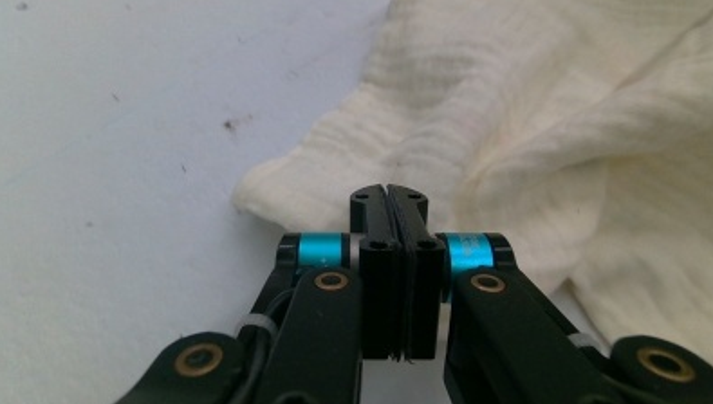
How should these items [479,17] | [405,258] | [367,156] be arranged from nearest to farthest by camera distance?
[405,258], [367,156], [479,17]

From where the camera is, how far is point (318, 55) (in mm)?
194

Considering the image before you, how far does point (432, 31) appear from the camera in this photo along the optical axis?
0.170 meters

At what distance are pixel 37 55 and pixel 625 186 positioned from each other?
0.870ft

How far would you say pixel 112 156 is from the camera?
15.9 centimetres

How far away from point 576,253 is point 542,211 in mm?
16

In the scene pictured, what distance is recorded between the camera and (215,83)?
0.598 ft

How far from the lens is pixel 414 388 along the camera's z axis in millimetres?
117

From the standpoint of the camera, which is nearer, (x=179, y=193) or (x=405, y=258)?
(x=405, y=258)

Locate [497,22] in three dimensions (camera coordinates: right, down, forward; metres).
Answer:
(0.062, -0.079, 0.173)

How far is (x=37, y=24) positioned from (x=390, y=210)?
23.1cm

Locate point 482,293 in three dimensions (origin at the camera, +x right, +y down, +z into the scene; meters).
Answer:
(0.022, 0.016, 0.069)

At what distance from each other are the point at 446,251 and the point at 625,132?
9.0 centimetres

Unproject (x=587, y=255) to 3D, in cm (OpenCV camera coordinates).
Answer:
(6.8, 1.6, 11.6)

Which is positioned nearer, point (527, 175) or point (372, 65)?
point (527, 175)

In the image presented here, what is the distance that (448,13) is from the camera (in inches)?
6.89

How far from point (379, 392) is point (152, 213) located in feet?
0.337

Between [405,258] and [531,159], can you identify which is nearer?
[405,258]

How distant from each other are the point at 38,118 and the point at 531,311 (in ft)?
0.677

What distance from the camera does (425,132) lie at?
0.455ft

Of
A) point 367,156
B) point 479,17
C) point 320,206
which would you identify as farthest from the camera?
point 479,17

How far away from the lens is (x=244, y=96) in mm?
178

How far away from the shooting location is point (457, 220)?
0.380ft
